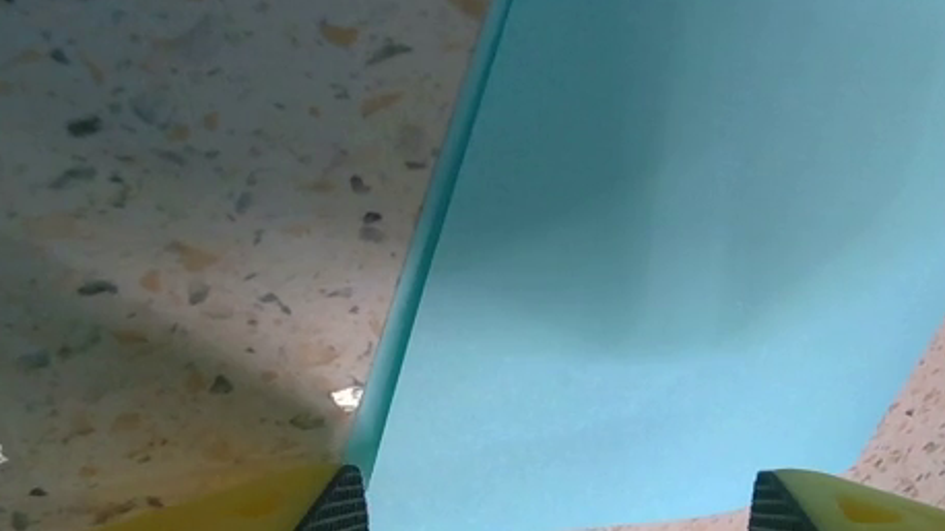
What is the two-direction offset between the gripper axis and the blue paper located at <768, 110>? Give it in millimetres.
Move 24 millimetres to the right and 41 millimetres up.
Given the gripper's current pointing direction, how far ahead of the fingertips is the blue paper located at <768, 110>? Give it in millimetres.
That'd be 21 millimetres.
